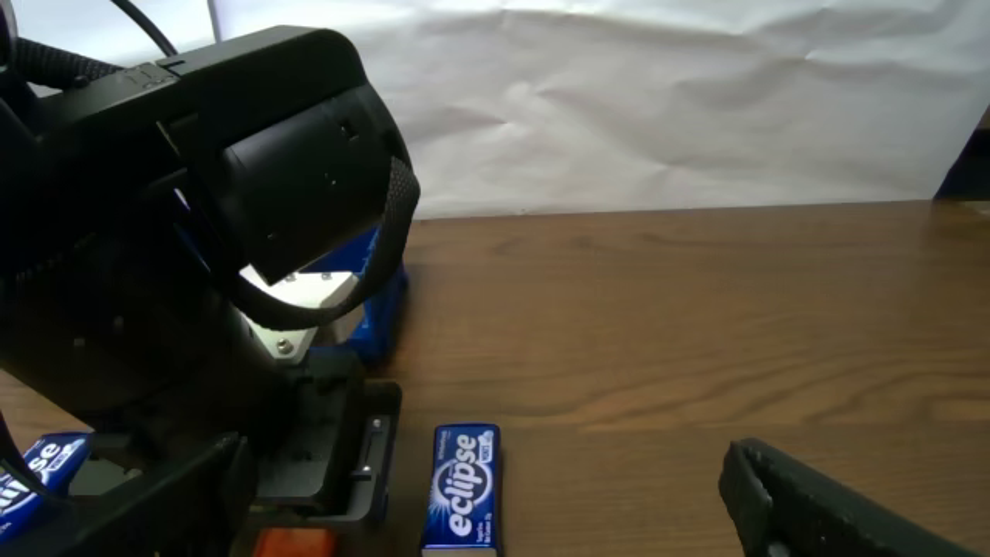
Seen from the wrist camera, the dark blue mint box @ column 461, row 531 is offset from the fingertips by 1.6 centimetres left.
The approach-axis offset between the TCP and the dark blue mint box @ column 461, row 531 is 8.3 centimetres.
Relative to where the jaws point in the wrist view, the dark blue mint box @ column 461, row 531 is 14.6 centimetres down.
